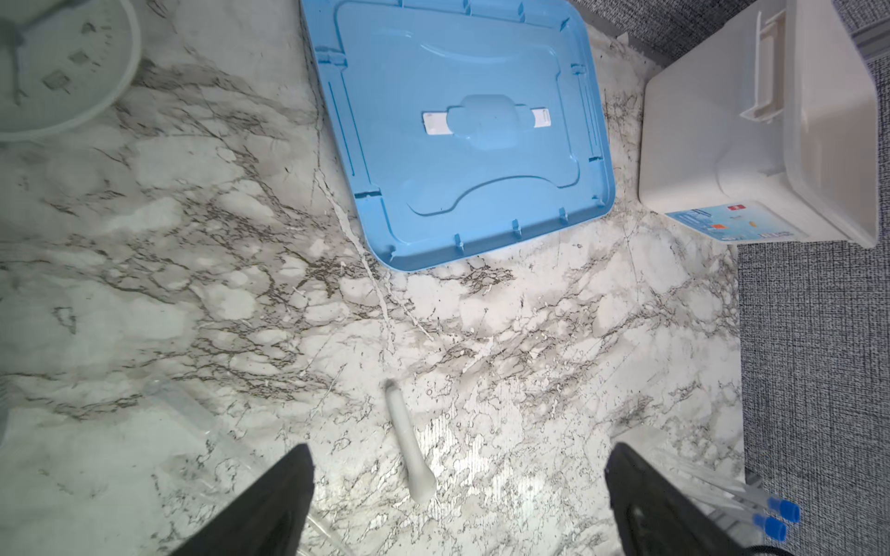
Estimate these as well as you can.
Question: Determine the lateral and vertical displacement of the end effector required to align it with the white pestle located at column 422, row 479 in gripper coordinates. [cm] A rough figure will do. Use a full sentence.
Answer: To center the white pestle located at column 422, row 479 on the tool axis, the gripper moves 3 cm left and 17 cm down.

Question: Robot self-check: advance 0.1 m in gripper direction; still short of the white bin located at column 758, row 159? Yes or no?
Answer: Yes

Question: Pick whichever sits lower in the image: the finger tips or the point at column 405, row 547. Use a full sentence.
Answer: In the image, the point at column 405, row 547 appears lower than the finger tips.

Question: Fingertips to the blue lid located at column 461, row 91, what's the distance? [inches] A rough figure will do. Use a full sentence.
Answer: From the fingertips, the distance to the blue lid located at column 461, row 91 comes to 13 in.

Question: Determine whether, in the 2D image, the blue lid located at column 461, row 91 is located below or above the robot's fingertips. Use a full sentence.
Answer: The blue lid located at column 461, row 91 appears above the robot's fingertips in the 2D image.

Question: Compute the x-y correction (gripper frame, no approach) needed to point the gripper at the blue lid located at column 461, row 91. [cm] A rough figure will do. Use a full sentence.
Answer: The sideways and vertical offset from the gripper's axis to the blue lid located at column 461, row 91 is 1 cm right and 11 cm up.

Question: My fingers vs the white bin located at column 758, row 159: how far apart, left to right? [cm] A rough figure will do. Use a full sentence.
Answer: The sideways correction needed to align the end effector with the white bin located at column 758, row 159 is 31 cm right.

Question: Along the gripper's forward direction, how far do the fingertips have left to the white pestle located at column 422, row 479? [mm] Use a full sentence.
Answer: For the fingertips to be even with the white pestle located at column 422, row 479, the arm must advance 109 mm.

